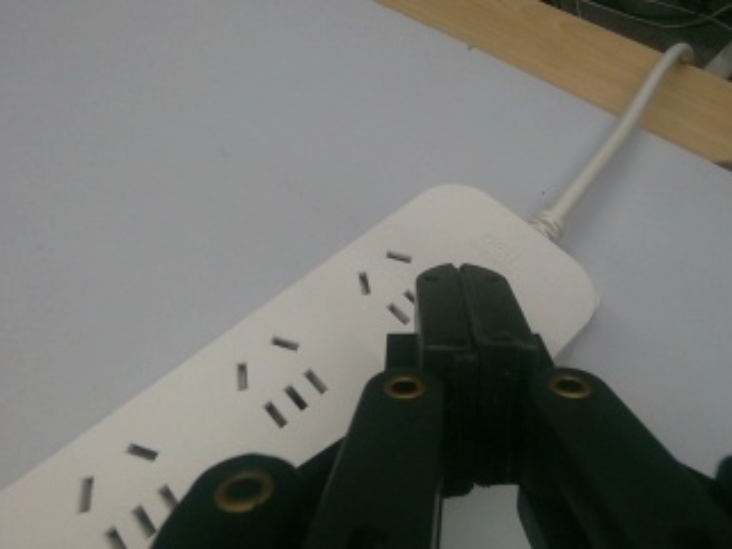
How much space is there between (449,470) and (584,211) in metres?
0.148

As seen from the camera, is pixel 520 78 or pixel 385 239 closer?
pixel 385 239

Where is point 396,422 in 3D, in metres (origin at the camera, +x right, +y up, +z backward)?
(0.004, -0.019, -0.064)

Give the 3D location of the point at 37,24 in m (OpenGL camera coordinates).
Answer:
(-0.174, 0.133, -0.276)

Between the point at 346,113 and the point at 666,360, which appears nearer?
the point at 666,360

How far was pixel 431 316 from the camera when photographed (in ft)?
0.284

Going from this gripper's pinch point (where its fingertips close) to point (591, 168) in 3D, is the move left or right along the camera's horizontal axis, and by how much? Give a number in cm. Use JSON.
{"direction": "right", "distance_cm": 6.9}

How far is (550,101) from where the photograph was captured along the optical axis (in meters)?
0.226

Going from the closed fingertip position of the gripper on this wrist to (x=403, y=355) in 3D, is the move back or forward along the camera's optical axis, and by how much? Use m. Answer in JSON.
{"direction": "back", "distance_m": 0.022}

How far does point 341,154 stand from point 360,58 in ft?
0.220

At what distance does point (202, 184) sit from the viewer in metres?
0.210

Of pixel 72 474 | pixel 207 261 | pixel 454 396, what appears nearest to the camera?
pixel 454 396

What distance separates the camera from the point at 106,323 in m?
0.178

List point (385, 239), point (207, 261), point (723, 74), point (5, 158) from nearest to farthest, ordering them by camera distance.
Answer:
1. point (385, 239)
2. point (207, 261)
3. point (5, 158)
4. point (723, 74)

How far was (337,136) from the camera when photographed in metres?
0.222

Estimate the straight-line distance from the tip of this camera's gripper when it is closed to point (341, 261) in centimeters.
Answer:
4.5

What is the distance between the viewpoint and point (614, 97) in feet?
0.814

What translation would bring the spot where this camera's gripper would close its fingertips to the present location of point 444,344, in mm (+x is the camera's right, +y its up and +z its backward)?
(-5, -5, 33)

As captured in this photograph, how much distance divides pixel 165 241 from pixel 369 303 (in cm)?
9.7

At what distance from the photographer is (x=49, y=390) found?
166 mm

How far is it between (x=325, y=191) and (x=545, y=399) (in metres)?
0.152

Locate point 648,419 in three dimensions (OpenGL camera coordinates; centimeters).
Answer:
(8.9, -4.6, -15.0)

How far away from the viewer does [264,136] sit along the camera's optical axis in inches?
8.81

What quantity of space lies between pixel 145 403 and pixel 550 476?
10.2 centimetres

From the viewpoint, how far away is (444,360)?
7.7cm

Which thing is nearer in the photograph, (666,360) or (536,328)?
(536,328)

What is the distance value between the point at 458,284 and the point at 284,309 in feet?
0.188
